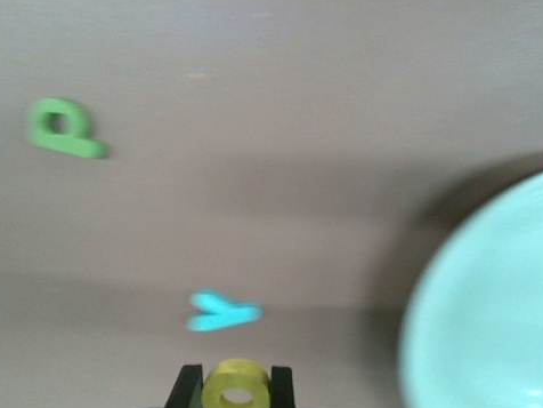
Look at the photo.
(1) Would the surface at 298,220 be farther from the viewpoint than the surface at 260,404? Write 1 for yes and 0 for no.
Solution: 1
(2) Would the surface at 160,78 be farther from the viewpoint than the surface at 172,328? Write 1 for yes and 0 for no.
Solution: 0
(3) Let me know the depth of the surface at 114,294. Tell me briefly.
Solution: 9.4 inches from the camera.
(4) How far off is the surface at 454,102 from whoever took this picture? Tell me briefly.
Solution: 8.6 inches or so.
